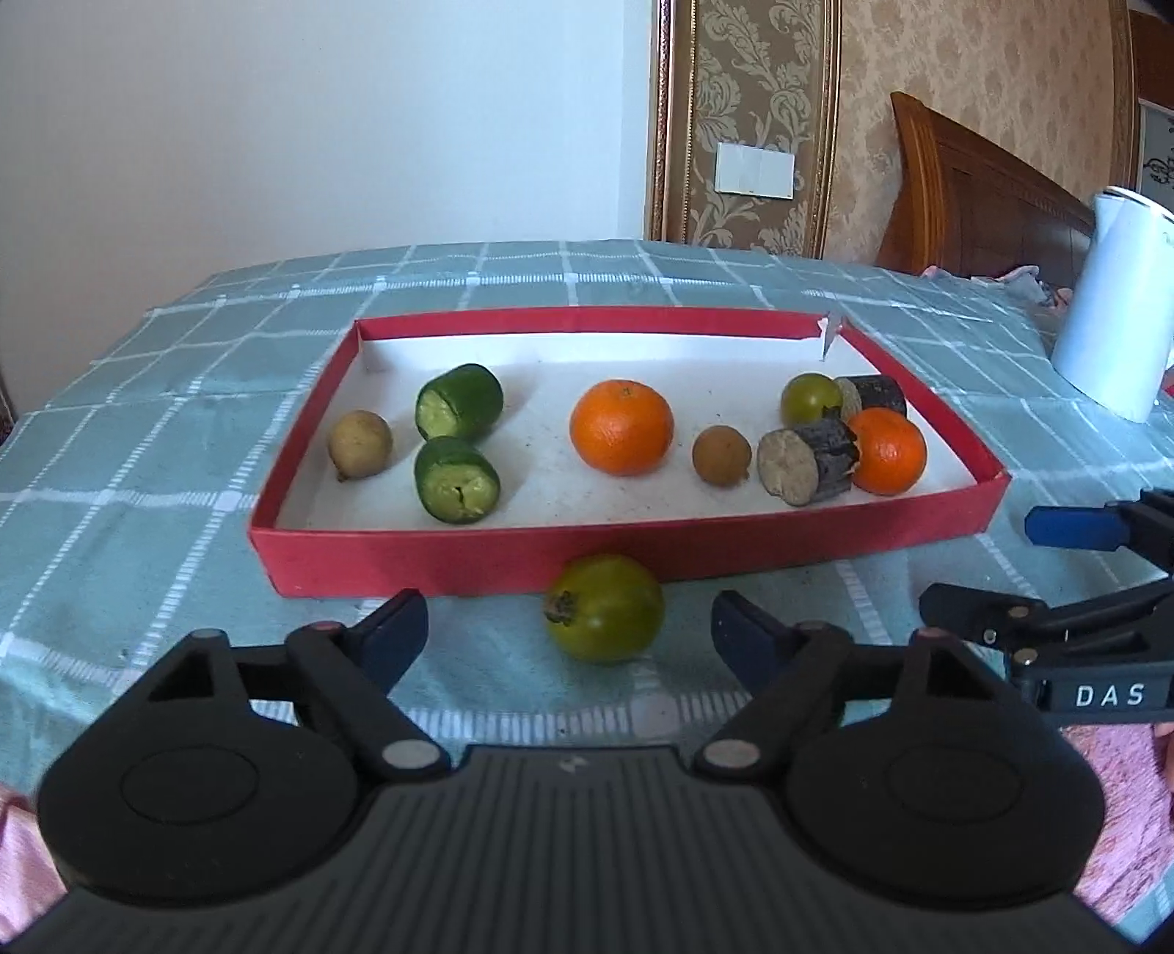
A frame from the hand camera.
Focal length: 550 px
Looking at the green fruit at pixel 605,607, how wide is it? Measure in centimetres.
Somewhere near 3.4 cm.
Tell me how far it is between the green fruit at pixel 605,607 and the small brown fruit at pixel 723,455. Measure in centimetres.
Best guess: 10.3 cm.
closer to camera: the small tan fruit at pixel 360,439 or the green fruit at pixel 605,607?
Looks like the green fruit.
